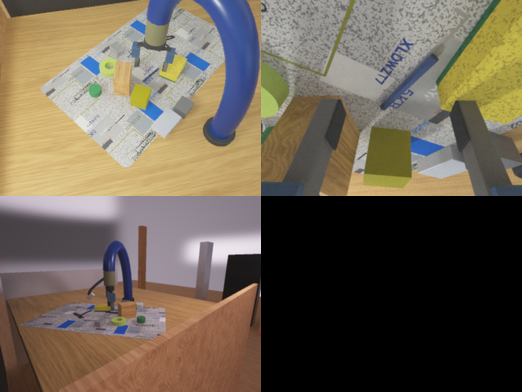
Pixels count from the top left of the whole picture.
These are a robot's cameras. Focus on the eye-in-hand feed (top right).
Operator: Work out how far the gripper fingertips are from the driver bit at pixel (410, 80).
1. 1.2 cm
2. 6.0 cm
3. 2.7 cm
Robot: 3
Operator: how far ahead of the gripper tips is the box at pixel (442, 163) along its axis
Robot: 1.2 cm
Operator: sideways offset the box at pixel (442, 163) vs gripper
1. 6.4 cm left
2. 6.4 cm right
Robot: 2
